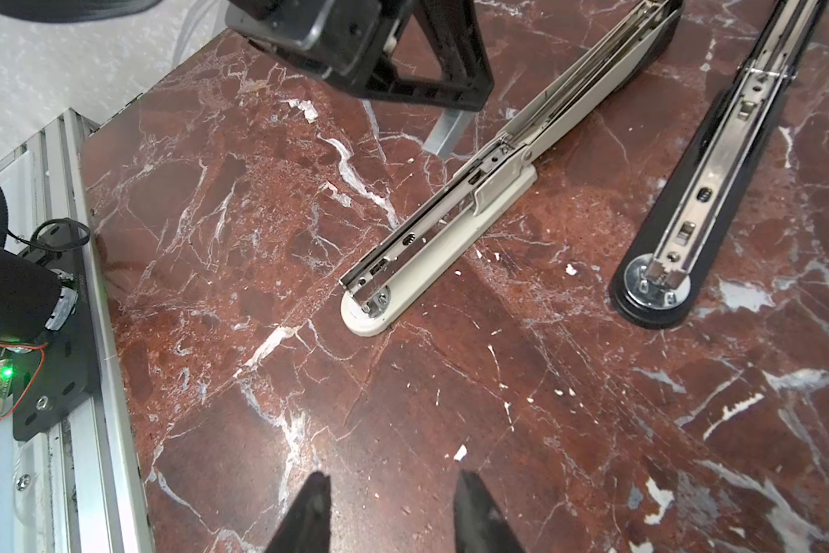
how much further forward from fingertips to the white stapler at [449, 223]
(in centimeters) Roughly is fine. Return JSON.
Answer:
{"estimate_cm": 17}
Which way must you shift to be aligned with the white stapler at [449, 223]: left or right? Return JSON.
Answer:
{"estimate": "right"}
